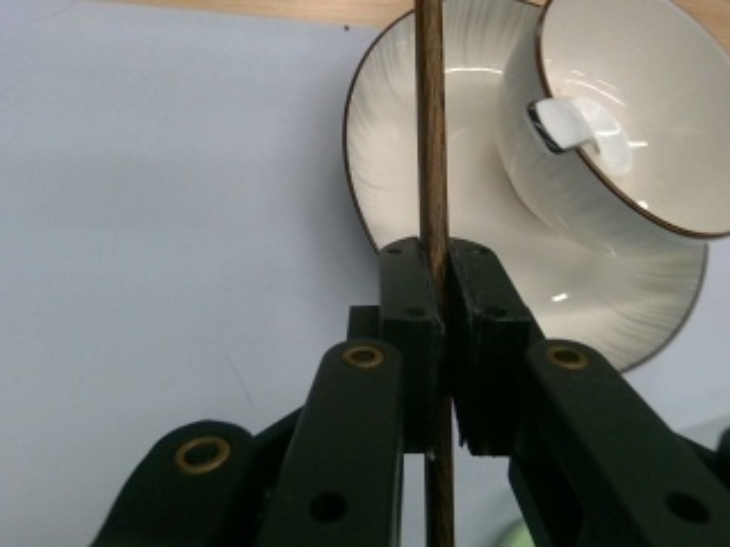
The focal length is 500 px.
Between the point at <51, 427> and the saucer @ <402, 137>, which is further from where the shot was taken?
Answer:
the saucer @ <402, 137>
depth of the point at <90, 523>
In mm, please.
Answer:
approximately 163 millimetres
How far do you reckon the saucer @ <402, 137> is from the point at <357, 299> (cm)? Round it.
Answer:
approximately 8 centimetres
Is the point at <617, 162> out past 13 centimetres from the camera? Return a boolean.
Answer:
true
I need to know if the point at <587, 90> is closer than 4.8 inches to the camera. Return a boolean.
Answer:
false
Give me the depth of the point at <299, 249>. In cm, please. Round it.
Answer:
approximately 21 centimetres
